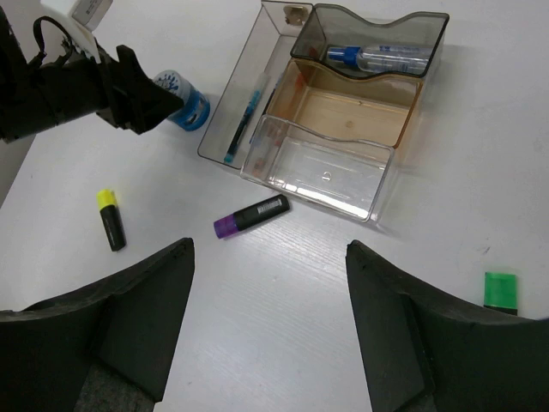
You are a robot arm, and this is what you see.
need to line the fingers up with the bottle @ (374, 59), which way, left or right? Answer: right
Please estimate how far the bottle @ (374, 59) lies ahead of the gripper tips along its pointing axis. (Unit: cm) Answer: 31.6 centimetres
How far ahead along the tool axis is the blue pen @ (263, 77) from the TCP, in cm? Answer: 37.9 centimetres
Tell me the sideways distance I'd have to cover to line up with the blue pen @ (263, 77). (Unit: cm) Answer: left: 2.4 centimetres
What distance is the green highlighter @ (500, 285) from the robot's fingertips, in cm? Answer: 27.8 centimetres
